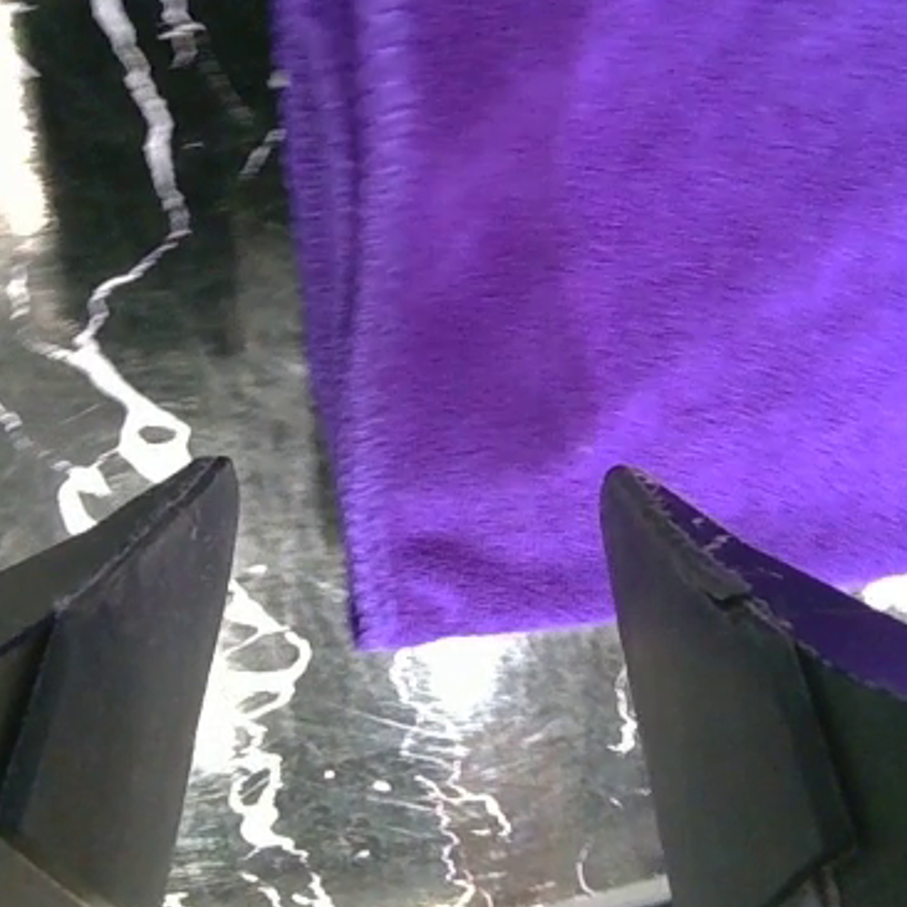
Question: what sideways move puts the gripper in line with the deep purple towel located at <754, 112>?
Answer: 50 mm to the right.

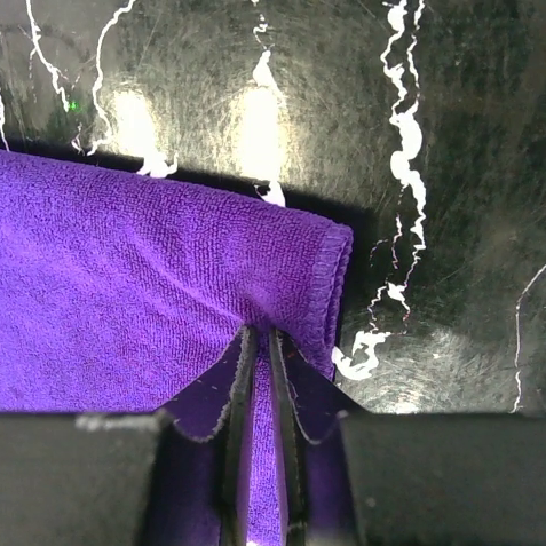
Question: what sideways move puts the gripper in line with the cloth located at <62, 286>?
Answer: 73 mm to the left.

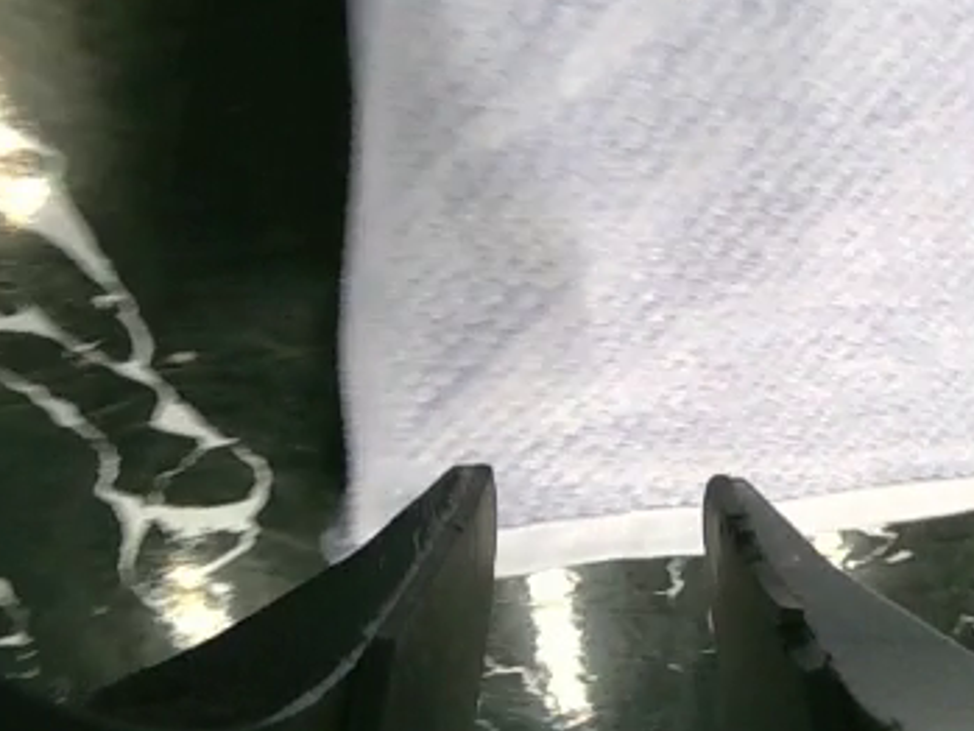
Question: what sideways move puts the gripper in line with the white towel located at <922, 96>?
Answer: 54 mm to the right.

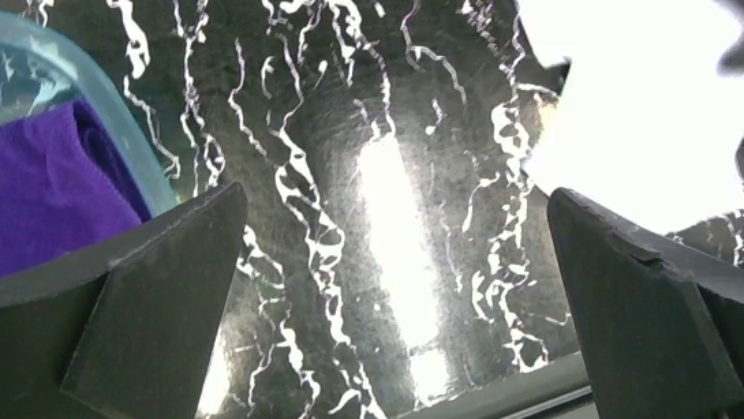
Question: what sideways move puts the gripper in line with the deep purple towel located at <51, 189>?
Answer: 212 mm to the left.

